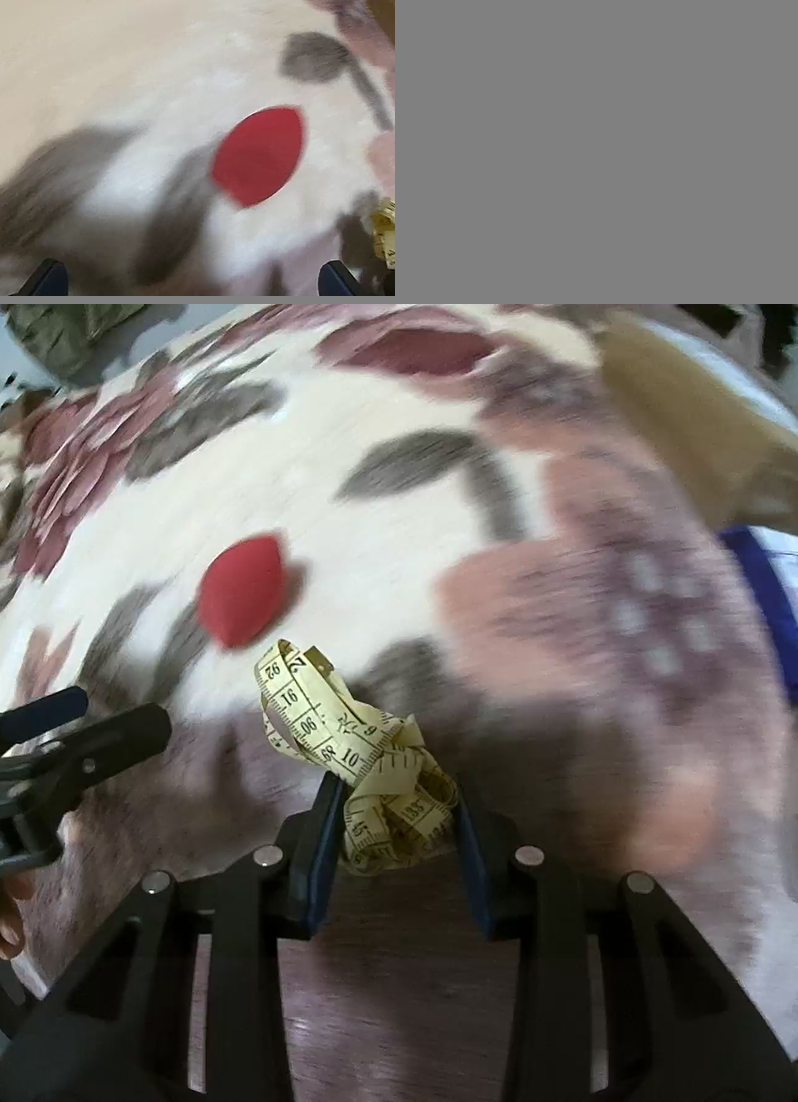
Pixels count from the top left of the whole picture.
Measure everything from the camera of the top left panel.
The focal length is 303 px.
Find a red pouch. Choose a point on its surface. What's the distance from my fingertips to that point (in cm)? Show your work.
Where the fingertips would meet: pixel (196, 256), depth ~ 13.1 cm
Red pouch: pixel (258, 156), depth ~ 13.9 cm
Forward = object depth - fingertip depth = 13.9 - 13.1 = 0.8 cm
Right of the fingertips ~ 2.9 cm
Down from the fingertips ~ -4.4 cm
Straight-line distance = sqrt(forward**2 + right**2 + down**2) = sqrt(0.8**2 + 2.9**2 + (-4.4)**2) = 5.3 cm
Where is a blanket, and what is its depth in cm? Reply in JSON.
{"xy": [50, 71], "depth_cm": 15.2}
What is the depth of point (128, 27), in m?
0.17
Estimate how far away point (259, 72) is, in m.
0.18
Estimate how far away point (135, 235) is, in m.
0.13
